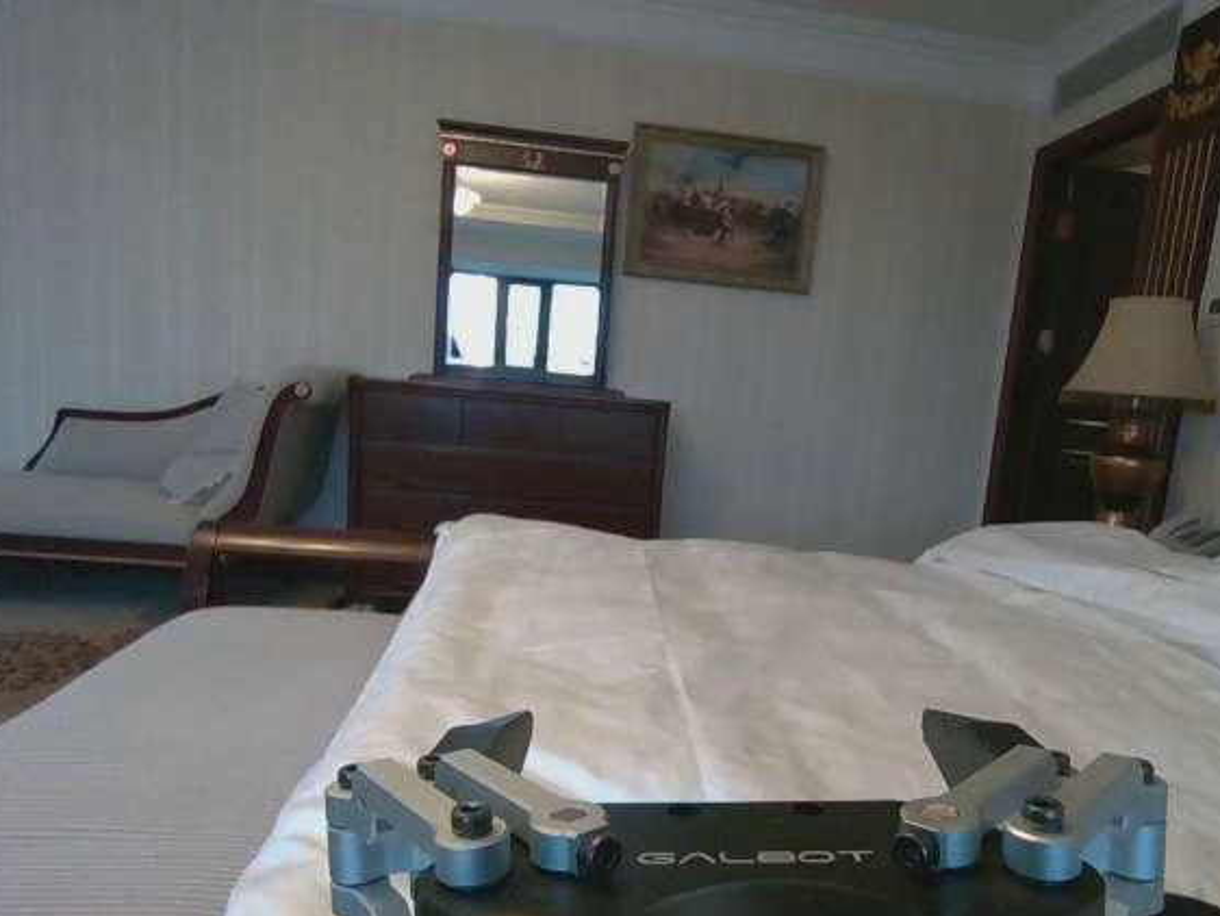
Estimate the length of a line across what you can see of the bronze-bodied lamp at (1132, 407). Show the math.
Physical span ≈ 58.1 cm
Edges: (1092, 482), (1189, 303)
Span in pixels = √((1189 - 1092)² + (482 - 303)²) = 204 px
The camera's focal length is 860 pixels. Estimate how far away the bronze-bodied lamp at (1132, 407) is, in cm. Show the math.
Distance = focal length × physical span / span in pixels = 860 × 58.1 / 204 = 244.9 cm
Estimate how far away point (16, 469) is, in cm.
330.1
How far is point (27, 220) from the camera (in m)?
3.209
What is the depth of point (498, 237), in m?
3.419
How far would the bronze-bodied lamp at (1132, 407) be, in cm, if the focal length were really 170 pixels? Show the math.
Distance = focal length × physical span / span in pixels = 170 × 58.1 / 204 = 48.4 cm
